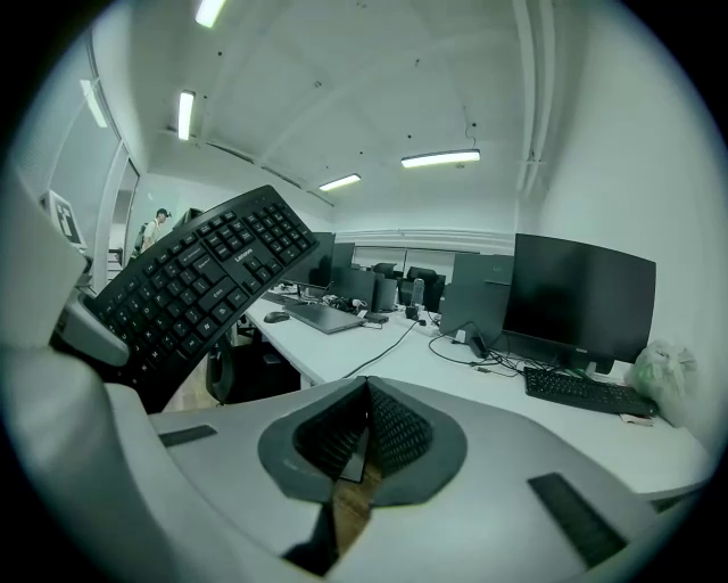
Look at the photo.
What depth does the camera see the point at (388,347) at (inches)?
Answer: The camera is 23 in from the point at (388,347).
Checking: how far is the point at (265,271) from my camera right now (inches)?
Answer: I'd say 8 in.
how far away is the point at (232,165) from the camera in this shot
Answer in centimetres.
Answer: It's about 268 cm away.
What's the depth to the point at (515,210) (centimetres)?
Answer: Maybe 223 cm.
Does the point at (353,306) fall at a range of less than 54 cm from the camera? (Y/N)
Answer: N
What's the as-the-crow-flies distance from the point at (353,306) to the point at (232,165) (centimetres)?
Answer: Straight line: 439 cm.
